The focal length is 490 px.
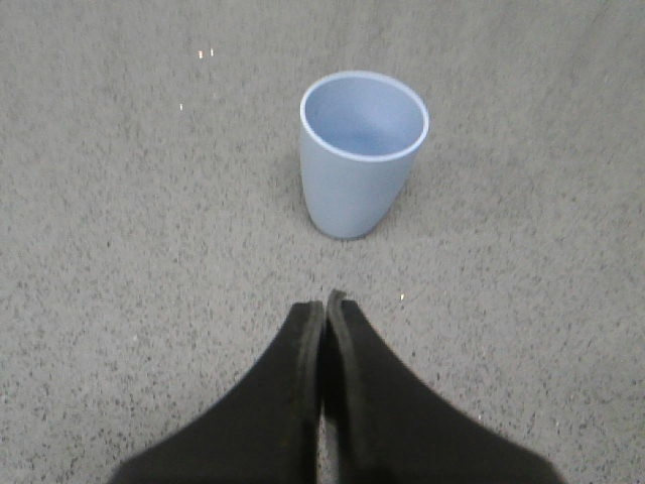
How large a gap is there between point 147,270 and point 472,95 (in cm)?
33.9

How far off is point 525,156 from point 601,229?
0.087 metres

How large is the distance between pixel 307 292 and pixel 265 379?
26.1 centimetres

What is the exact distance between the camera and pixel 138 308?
0.325 m

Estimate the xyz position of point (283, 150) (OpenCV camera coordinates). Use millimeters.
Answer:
(-34, -58, 417)

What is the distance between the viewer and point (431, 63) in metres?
0.508

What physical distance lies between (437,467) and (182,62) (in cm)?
47.4

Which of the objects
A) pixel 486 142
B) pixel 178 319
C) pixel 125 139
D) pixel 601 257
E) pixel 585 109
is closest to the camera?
pixel 178 319

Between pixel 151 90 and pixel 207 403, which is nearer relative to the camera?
pixel 207 403

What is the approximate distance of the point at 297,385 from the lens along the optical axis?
3.17 inches

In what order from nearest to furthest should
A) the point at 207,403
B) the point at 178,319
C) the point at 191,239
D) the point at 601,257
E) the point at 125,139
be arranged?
1. the point at 207,403
2. the point at 178,319
3. the point at 191,239
4. the point at 601,257
5. the point at 125,139

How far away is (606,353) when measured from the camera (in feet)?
1.102

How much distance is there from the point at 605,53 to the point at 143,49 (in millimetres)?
485

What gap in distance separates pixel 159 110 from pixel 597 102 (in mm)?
418

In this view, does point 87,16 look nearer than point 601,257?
No

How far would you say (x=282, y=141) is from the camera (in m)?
0.423

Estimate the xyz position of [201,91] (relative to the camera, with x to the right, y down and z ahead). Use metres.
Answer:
(-0.111, -0.117, 0.451)

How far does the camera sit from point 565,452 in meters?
0.296

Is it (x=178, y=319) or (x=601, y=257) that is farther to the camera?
(x=601, y=257)

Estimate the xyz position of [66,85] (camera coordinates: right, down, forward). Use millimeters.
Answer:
(-227, -118, 439)

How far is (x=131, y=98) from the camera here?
1.435 feet

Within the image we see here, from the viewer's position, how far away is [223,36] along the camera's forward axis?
19.74 inches

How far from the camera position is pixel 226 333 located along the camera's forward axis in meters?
0.320
